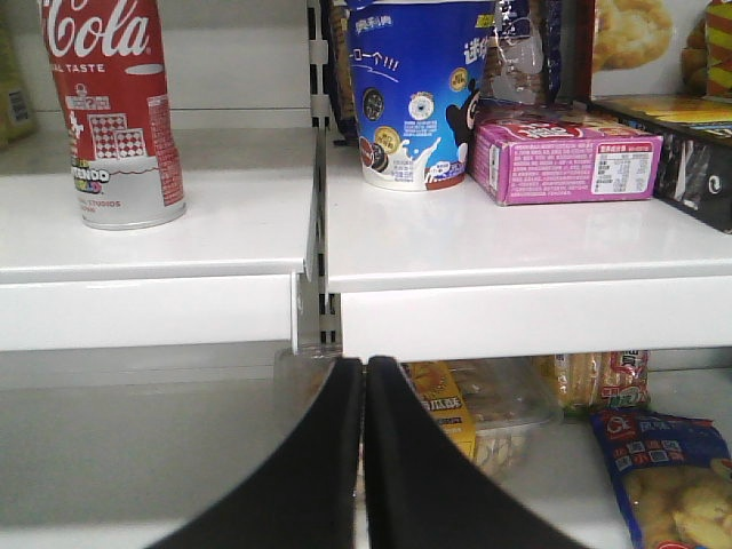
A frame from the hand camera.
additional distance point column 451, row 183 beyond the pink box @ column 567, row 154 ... 0.05 metres
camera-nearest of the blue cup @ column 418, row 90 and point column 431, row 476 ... Point column 431, row 476
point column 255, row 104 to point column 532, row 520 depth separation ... 0.49 metres
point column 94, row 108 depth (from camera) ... 0.26 metres
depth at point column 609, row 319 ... 0.23 metres
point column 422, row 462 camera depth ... 0.08 metres
